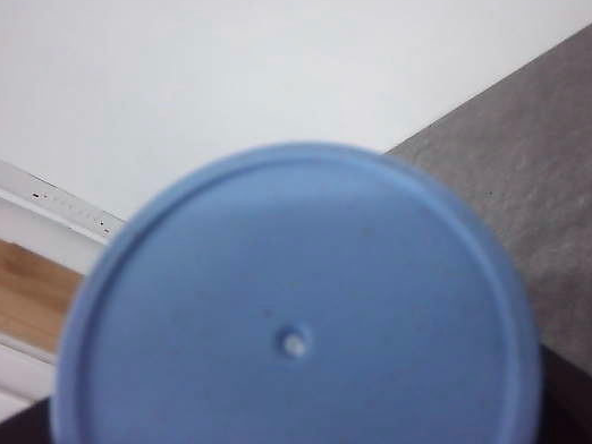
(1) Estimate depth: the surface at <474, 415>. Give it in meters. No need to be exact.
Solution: It's 0.06 m away.
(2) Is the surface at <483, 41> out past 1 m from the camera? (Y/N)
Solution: N.
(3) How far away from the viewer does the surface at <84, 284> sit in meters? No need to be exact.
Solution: The depth is 0.07 m.
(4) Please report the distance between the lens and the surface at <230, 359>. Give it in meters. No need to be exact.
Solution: Somewhere near 0.07 m.
